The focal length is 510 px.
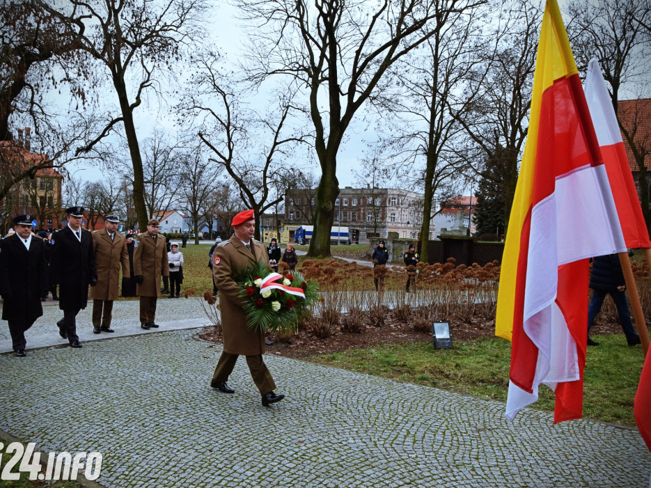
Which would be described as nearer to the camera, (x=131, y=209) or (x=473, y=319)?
(x=473, y=319)

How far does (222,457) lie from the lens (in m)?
4.31

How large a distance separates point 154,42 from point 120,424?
51.6ft

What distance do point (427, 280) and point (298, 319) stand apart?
597cm

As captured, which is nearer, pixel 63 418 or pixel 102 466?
pixel 102 466

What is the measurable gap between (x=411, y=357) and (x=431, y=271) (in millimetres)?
2967

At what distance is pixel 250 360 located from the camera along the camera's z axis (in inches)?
222

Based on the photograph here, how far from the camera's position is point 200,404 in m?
5.69

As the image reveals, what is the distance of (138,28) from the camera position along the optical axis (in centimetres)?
1724

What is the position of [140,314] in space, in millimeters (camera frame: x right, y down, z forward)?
(-3906, 1488, 10650)

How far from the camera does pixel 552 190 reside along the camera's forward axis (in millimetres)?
3106

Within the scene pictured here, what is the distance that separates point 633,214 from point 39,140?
41.4 feet

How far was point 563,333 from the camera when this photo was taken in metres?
3.10

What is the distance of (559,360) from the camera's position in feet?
10.0

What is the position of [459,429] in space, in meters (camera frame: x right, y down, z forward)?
(1.34, 1.85, 5.04)

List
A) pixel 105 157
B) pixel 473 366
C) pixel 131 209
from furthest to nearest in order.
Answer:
pixel 131 209 → pixel 105 157 → pixel 473 366

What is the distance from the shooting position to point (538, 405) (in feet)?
19.8

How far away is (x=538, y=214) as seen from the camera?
10.2 ft

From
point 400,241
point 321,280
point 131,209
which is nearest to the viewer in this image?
point 321,280

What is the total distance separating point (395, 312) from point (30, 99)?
8.55 m

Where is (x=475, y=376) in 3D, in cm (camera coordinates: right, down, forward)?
(215, 191, 728)

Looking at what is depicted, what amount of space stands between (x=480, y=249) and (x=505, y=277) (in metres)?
24.1
